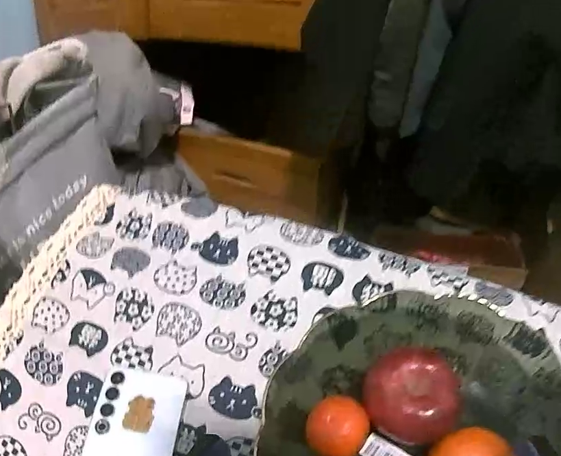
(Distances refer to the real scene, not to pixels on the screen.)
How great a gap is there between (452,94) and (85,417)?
518 millimetres

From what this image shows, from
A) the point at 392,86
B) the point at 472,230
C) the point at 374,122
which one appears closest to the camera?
the point at 392,86

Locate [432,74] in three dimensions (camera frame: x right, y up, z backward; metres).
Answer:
(0.182, 0.207, -0.496)

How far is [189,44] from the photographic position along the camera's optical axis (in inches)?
34.95

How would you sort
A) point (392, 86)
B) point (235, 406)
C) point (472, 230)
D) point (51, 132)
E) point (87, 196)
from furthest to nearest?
point (472, 230) → point (392, 86) → point (87, 196) → point (51, 132) → point (235, 406)

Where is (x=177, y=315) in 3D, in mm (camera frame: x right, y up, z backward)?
(-94, -73, -365)

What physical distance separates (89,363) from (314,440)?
20.8 cm

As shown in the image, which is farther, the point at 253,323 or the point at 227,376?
the point at 253,323

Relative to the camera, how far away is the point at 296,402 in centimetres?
30.8

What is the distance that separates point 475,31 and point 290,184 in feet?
1.590

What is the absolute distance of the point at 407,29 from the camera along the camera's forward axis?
483 mm

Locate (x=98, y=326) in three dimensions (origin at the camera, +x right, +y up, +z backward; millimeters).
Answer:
(-171, -80, -355)

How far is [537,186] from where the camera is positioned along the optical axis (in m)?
0.580

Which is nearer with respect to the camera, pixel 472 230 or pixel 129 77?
pixel 129 77

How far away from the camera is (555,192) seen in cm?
56.6

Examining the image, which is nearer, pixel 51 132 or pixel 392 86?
pixel 51 132

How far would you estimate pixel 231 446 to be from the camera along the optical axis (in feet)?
0.937

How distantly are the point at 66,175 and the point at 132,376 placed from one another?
10.07 inches

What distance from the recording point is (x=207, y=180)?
0.928 m

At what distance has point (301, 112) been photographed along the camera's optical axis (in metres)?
0.625

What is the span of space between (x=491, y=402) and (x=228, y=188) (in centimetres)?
72.4

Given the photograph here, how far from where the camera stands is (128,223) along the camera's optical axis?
435 mm

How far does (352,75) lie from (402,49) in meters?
0.082
